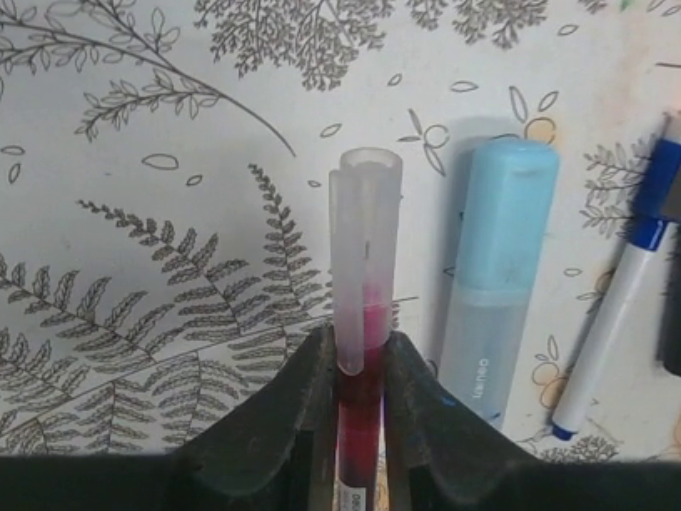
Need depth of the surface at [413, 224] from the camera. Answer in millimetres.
186

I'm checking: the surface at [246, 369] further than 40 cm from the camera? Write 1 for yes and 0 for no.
0

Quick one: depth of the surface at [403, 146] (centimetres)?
17.8

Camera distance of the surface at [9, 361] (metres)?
0.175

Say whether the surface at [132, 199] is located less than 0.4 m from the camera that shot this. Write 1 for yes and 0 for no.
1

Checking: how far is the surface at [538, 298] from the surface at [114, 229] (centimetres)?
12.8

